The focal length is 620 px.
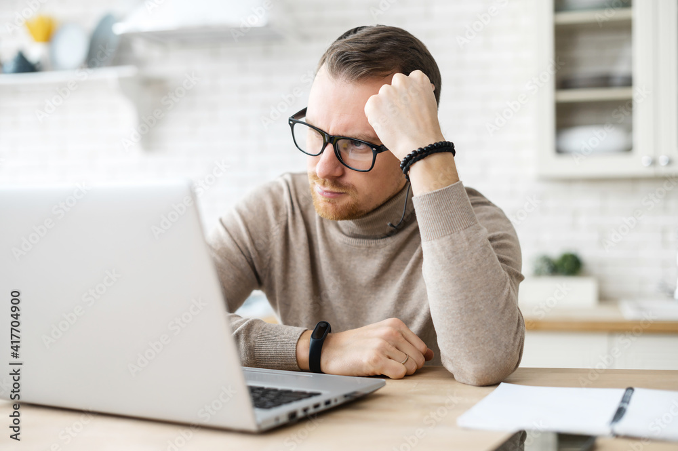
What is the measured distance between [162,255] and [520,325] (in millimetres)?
666

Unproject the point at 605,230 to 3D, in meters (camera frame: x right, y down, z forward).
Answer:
(1.27, 0.03, 2.97)

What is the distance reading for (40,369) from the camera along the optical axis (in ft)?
2.70

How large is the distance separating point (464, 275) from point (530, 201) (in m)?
2.15

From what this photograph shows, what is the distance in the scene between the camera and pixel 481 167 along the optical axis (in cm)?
307

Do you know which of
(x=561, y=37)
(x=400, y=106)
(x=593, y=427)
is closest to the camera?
(x=593, y=427)

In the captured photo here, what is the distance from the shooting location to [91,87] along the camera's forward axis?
340 centimetres

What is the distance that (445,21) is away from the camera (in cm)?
307

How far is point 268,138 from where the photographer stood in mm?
3256

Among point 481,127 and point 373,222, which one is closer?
point 373,222

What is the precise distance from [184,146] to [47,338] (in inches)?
104

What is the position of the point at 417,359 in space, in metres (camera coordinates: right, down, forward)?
(0.14, 0.23, 1.07)

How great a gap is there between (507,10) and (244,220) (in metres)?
2.07

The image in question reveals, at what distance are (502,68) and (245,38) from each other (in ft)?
4.28

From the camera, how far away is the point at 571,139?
2785 millimetres

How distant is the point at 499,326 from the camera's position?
1.03 m

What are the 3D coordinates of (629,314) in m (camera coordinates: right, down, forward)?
(1.19, 0.36, 2.54)

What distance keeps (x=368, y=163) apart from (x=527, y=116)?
1.93 metres

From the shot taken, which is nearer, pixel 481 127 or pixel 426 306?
pixel 426 306

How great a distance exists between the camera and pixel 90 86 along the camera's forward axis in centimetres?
340

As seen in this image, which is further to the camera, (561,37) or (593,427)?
(561,37)

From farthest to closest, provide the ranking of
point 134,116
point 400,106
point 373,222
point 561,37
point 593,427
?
1. point 134,116
2. point 561,37
3. point 373,222
4. point 400,106
5. point 593,427

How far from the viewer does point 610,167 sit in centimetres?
273
